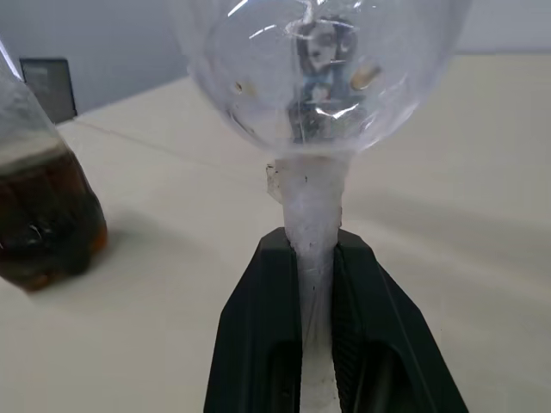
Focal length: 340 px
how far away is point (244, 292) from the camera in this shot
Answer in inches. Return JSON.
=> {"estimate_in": 2.6}
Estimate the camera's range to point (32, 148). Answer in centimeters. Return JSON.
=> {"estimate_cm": 19.1}
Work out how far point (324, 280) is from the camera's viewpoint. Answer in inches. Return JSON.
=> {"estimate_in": 3.0}
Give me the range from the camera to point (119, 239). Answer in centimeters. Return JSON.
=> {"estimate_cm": 25.9}
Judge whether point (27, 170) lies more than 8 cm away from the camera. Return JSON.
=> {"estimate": true}
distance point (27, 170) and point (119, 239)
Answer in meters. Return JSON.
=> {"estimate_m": 0.086}
